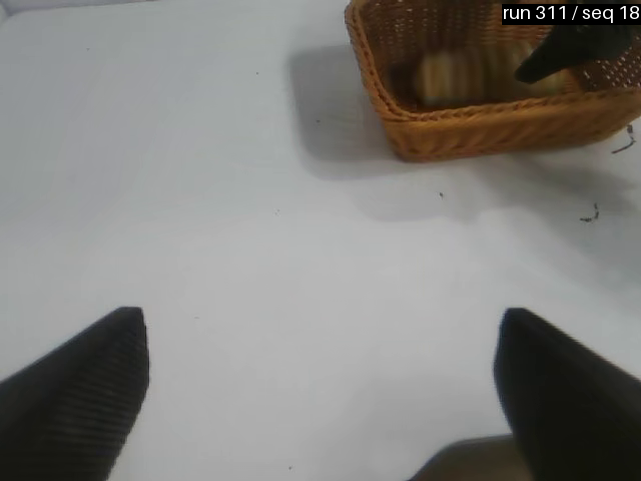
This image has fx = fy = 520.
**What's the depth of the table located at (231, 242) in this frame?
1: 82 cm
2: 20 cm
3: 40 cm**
3

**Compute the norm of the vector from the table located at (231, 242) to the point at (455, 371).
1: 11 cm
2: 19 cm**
2

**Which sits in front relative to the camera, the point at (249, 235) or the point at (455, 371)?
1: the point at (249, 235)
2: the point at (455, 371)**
2

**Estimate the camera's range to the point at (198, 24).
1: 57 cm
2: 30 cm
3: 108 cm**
1

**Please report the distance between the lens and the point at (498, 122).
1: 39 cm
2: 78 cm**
1

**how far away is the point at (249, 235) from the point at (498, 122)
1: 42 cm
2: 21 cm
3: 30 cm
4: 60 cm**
2

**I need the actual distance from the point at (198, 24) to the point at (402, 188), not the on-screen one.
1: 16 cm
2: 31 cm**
2

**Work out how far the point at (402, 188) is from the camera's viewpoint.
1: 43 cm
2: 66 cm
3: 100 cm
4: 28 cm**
1

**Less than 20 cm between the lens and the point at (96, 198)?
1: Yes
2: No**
2

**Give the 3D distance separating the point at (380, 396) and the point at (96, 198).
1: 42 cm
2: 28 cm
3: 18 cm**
2

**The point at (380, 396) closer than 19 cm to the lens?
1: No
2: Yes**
1

